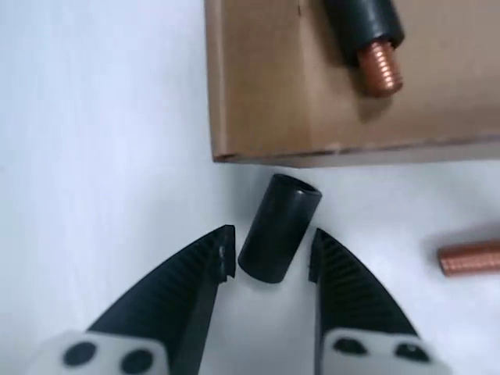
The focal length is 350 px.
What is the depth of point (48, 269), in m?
0.214
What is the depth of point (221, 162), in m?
0.084
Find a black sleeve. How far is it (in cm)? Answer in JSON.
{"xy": [278, 226], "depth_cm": 11.5}
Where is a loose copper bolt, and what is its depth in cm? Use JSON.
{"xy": [469, 258], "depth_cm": 9.5}
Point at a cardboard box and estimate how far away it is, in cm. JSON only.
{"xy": [258, 86], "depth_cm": 9.0}
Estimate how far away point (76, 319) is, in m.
0.200
